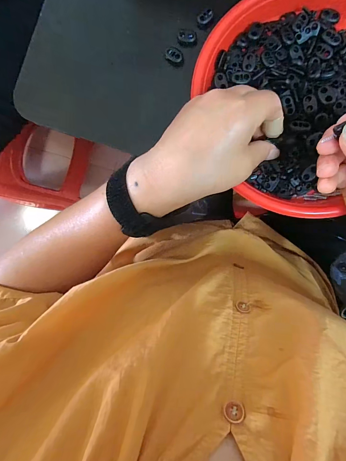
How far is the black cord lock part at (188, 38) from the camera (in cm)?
30.1
